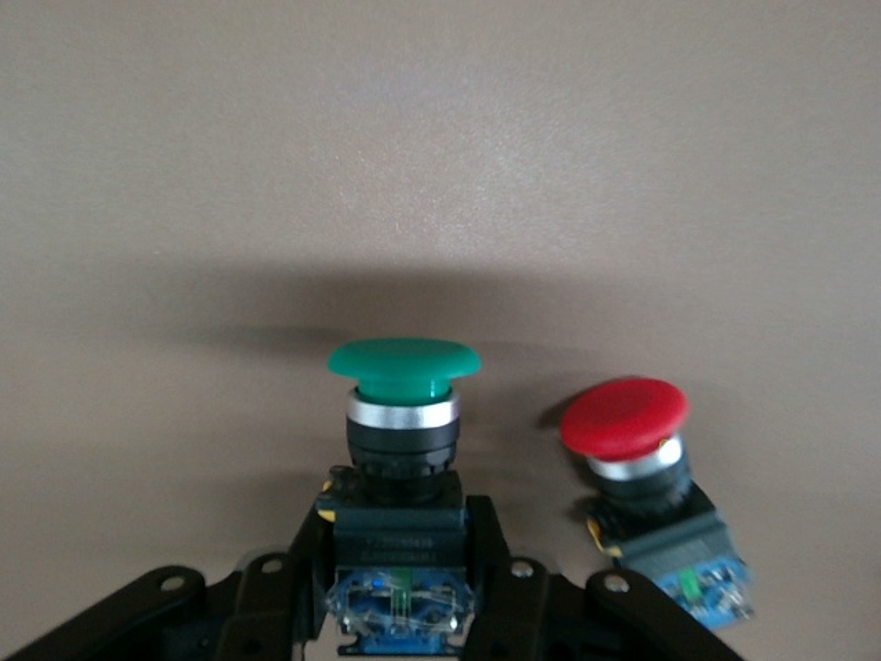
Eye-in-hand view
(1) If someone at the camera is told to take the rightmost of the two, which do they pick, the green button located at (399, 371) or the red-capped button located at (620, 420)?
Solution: the red-capped button
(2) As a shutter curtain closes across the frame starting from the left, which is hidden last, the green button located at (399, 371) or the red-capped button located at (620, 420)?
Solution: the red-capped button
